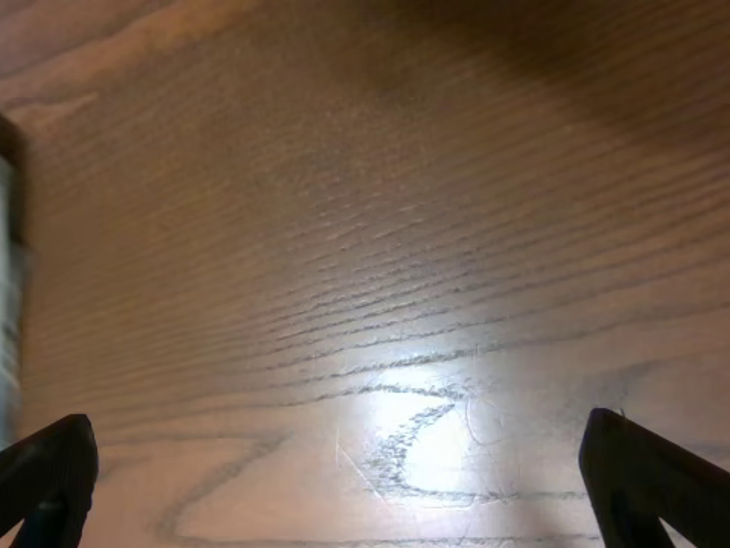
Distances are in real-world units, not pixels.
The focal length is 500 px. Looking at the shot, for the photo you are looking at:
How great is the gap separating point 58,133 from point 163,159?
0.195ft

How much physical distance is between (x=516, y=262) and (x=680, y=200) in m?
0.059

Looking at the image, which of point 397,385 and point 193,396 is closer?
point 397,385

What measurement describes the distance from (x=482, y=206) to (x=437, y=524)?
0.489ft

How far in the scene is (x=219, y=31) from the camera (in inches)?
7.90

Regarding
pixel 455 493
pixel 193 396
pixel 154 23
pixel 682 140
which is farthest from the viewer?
pixel 193 396

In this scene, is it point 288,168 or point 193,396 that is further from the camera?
point 193,396

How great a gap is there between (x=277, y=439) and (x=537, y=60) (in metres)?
0.200

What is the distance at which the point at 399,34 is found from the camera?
186 millimetres

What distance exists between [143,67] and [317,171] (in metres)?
0.092

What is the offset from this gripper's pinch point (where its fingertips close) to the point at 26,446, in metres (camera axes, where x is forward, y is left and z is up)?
(-0.021, 0.047, 0.007)

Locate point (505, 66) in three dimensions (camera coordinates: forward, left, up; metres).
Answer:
(0.181, -0.051, 0.075)

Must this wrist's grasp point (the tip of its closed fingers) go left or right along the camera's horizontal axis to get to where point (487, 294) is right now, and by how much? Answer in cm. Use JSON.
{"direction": "right", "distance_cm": 5.5}

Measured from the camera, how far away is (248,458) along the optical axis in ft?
0.817

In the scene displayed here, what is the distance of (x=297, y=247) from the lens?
0.708 ft

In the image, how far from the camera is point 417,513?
23.4 centimetres

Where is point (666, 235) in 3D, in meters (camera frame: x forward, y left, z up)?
(0.183, -0.108, 0.014)

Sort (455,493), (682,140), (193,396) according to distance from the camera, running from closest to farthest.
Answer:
(682,140) < (455,493) < (193,396)

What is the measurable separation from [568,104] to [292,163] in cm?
10.7

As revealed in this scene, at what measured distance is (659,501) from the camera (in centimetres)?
7.7

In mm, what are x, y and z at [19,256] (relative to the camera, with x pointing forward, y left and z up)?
(253, 186, 9)

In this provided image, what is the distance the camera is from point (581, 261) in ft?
0.627

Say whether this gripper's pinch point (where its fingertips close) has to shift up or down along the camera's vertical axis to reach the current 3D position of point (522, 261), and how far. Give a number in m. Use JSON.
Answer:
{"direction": "up", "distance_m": 0.039}

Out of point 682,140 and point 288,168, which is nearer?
point 682,140

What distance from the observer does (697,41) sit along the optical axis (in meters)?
0.167

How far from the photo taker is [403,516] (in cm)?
23.6

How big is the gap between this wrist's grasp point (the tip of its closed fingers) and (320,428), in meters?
0.147
